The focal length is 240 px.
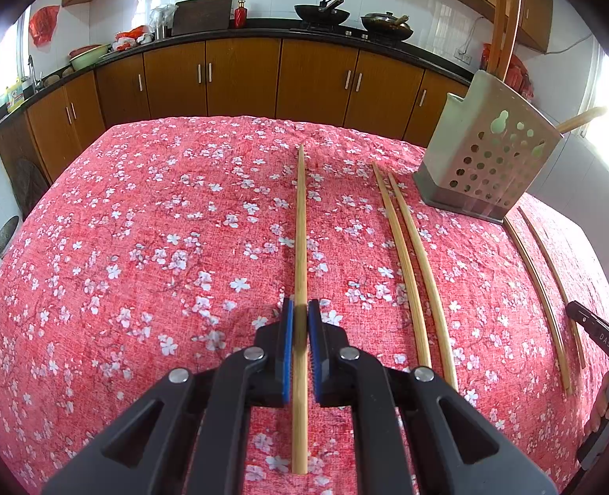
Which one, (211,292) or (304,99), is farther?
(304,99)

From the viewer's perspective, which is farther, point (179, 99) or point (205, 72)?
point (179, 99)

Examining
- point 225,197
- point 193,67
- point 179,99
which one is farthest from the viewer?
point 179,99

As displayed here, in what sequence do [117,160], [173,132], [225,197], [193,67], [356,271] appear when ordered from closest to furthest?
[356,271], [225,197], [117,160], [173,132], [193,67]

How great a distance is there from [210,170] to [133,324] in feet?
0.490

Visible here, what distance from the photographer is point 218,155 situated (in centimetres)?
22.0

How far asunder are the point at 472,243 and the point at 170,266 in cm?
25.4

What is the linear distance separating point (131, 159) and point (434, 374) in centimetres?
30.8

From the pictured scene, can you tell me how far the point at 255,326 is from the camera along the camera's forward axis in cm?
12.2

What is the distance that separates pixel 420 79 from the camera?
0.969m

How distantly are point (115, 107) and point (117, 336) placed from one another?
1638mm

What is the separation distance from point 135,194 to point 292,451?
0.221 m

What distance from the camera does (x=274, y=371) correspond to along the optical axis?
73 mm

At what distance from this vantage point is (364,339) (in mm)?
126

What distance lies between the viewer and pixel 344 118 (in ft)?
3.929

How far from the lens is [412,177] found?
0.245 m

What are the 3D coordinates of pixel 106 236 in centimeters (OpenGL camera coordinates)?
(-15.3, 0.9, -14.1)

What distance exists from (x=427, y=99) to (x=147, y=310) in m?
1.514

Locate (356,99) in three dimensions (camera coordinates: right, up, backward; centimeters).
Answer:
(28.1, 79.4, -110.3)

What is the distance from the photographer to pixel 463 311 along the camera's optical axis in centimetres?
14.4

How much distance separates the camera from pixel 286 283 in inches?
5.59

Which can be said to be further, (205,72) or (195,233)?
(205,72)

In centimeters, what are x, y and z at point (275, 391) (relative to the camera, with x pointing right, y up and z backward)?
(-0.9, -4.5, -6.5)
